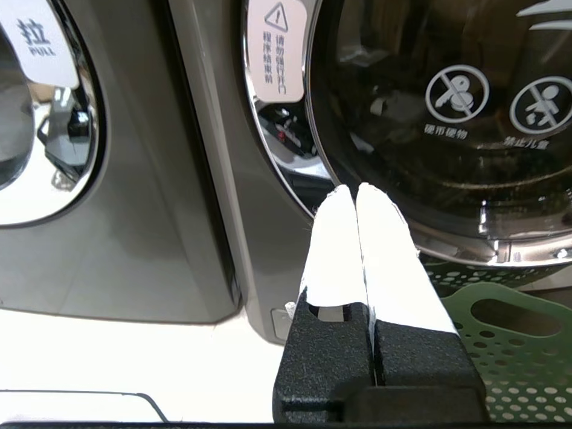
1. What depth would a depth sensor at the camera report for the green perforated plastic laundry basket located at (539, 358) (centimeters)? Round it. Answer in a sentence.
It's roughly 47cm from the lens.
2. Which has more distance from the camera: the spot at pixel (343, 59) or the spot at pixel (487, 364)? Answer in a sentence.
I think the spot at pixel (487, 364).
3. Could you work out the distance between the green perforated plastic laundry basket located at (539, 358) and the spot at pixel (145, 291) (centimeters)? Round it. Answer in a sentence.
That's roughly 63cm.
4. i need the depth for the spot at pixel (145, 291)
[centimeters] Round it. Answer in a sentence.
Its depth is about 73cm.
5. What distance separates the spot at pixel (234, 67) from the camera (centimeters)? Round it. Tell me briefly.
Close to 36cm.
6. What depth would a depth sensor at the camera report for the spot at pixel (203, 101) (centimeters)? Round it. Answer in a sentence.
That's 41cm.
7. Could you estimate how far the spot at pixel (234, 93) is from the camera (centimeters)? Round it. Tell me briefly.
Roughly 38cm from the viewpoint.
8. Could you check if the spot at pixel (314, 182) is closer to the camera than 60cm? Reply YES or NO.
YES
